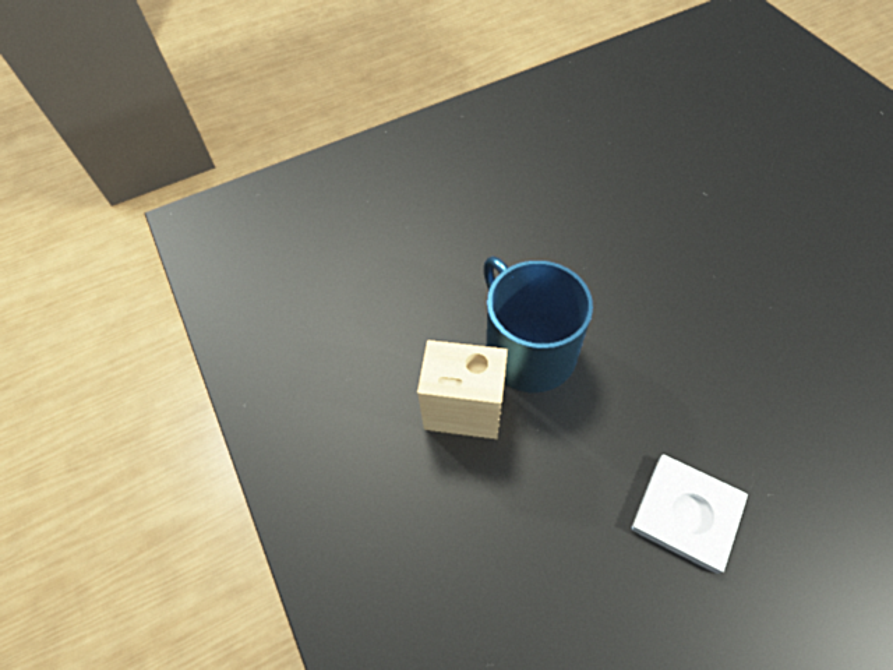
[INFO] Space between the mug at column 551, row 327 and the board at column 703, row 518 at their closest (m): 0.104
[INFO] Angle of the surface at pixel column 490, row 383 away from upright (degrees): 90
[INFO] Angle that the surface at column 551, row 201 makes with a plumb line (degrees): 90
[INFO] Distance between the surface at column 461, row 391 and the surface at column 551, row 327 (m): 0.152
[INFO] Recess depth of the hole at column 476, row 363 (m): 0.011
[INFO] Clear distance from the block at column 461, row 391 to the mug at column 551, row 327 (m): 0.006
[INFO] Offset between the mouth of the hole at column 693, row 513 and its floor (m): 0.008
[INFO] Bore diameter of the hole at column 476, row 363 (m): 0.019
